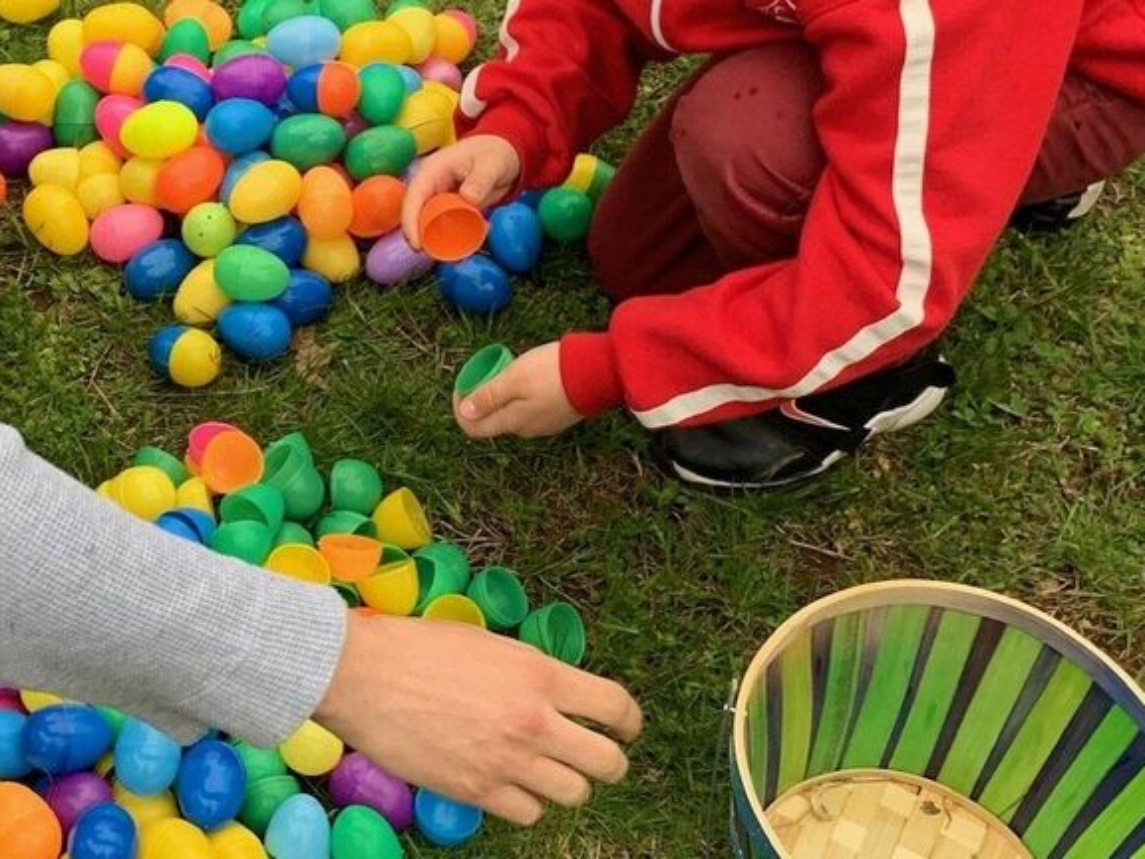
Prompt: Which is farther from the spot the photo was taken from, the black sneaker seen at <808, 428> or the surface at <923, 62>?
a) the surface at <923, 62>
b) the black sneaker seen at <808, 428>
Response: b

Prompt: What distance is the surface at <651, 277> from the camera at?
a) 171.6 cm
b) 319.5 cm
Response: a

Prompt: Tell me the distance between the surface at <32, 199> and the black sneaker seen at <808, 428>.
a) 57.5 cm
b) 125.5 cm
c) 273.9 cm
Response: a

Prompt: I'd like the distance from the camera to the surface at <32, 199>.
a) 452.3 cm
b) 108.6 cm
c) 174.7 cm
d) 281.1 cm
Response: c

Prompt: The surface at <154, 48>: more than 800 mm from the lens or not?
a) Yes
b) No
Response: a

